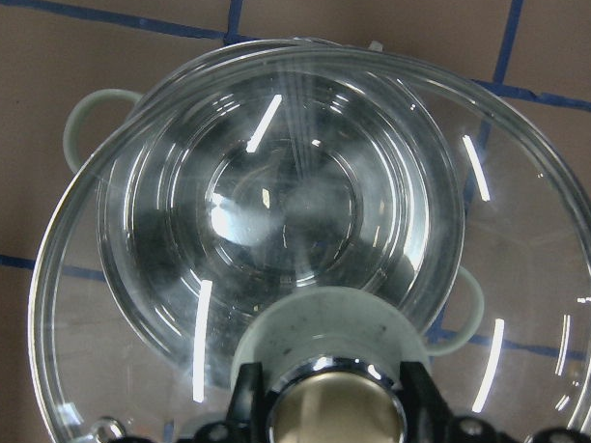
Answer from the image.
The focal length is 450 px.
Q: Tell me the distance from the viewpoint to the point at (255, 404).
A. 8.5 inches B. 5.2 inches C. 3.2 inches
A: B
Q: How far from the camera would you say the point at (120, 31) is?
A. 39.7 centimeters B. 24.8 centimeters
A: A
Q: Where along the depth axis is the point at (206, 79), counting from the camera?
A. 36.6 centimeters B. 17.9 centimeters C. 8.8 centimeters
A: B
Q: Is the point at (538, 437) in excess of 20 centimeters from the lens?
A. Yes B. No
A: B
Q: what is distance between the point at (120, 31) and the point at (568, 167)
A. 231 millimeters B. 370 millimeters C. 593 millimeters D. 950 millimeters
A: B
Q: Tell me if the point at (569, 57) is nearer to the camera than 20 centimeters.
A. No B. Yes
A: A
